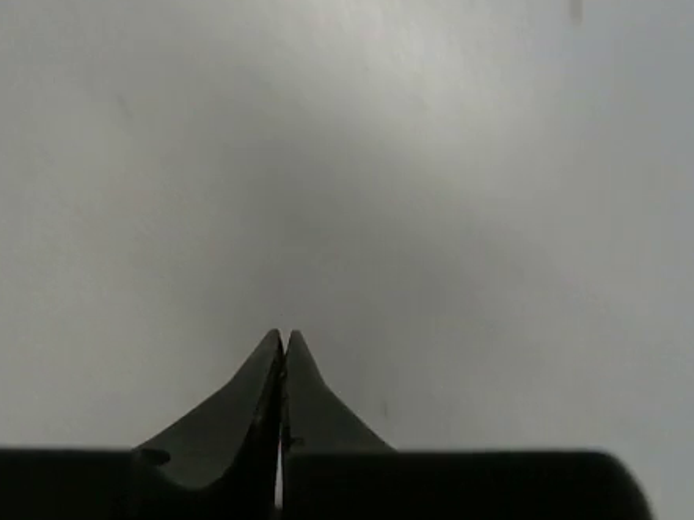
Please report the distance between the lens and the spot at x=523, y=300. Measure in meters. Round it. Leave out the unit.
0.29
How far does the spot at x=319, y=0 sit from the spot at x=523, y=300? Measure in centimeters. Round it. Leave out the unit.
16
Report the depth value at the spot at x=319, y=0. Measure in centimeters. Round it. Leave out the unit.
26
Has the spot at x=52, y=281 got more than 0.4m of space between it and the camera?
Nope
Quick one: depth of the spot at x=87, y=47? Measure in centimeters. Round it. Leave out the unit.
26
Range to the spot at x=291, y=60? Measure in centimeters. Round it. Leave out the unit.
27
